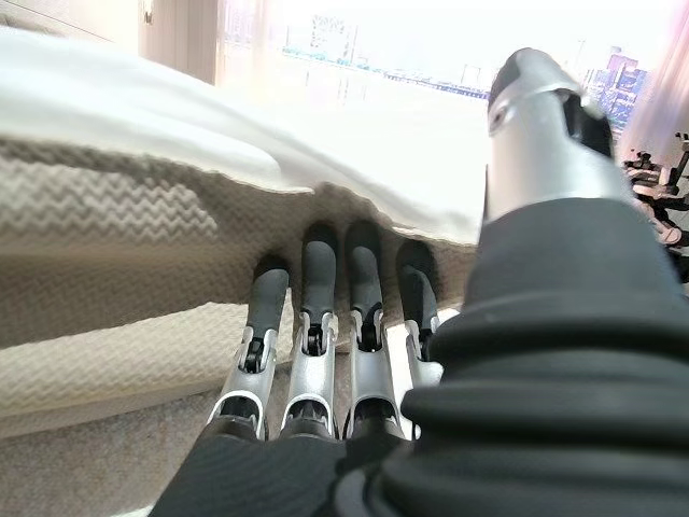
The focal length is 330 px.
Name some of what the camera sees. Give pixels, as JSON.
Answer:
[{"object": "cream textured bed cover", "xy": [109, 249]}]

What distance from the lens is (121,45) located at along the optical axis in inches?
80.47
